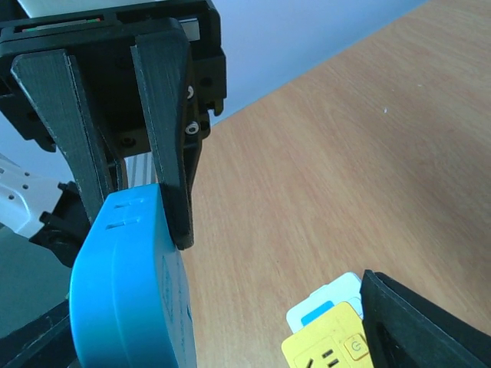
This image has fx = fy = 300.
Q: do i go right to grab the yellow plug? (yes/no)
A: Yes.
Q: Wrist camera view: which way, up or down, to aim the gripper at the yellow plug?
A: Down.
Q: What is the remaining forward travel for the fingers to reach the yellow plug? No need to be exact.
A: 6 cm.
